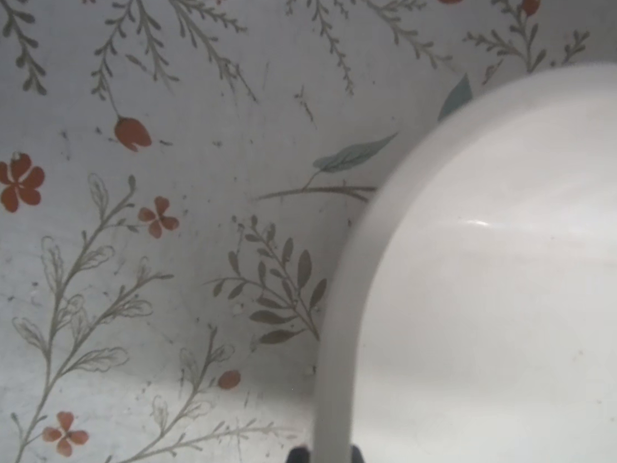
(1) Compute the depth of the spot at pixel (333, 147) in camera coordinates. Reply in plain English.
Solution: Depth: 126 millimetres.
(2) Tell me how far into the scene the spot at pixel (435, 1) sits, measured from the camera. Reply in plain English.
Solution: That's 126 millimetres.
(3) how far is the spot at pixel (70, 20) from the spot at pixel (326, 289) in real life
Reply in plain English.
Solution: Best guess: 116 millimetres.
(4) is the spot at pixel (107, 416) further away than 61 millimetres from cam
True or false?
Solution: true
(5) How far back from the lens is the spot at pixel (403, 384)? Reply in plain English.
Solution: It's roughly 117 millimetres from the lens.
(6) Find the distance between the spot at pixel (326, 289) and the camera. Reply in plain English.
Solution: The camera is 126 millimetres from the spot at pixel (326, 289).
